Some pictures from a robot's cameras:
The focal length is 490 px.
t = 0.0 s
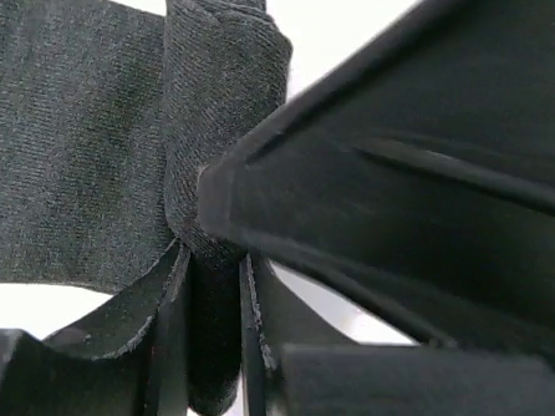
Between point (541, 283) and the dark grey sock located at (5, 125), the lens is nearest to point (541, 283).
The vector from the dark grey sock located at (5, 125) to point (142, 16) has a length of 5.2cm.
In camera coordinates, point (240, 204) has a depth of 8.6cm.
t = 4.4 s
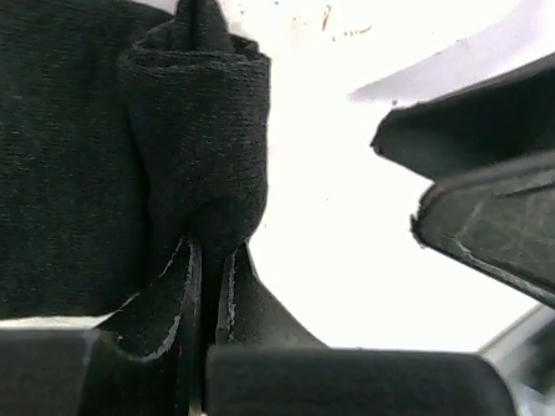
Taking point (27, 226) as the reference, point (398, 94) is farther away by 7.3cm.
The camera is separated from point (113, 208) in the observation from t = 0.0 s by 14.6cm.
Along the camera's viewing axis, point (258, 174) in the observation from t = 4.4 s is 14.2cm out.
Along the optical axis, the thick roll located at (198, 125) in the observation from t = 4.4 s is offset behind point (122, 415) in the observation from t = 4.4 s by 8.6cm.
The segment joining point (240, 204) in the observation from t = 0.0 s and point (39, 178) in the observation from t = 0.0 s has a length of 8.4cm.
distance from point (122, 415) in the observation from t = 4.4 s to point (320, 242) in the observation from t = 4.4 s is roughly 16.8cm
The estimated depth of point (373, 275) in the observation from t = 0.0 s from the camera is 7.8cm.
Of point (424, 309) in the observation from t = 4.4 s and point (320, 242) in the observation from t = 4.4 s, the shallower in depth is point (320, 242) in the observation from t = 4.4 s.
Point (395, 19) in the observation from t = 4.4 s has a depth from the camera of 18.8cm.
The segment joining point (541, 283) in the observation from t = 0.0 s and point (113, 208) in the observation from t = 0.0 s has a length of 11.7cm.
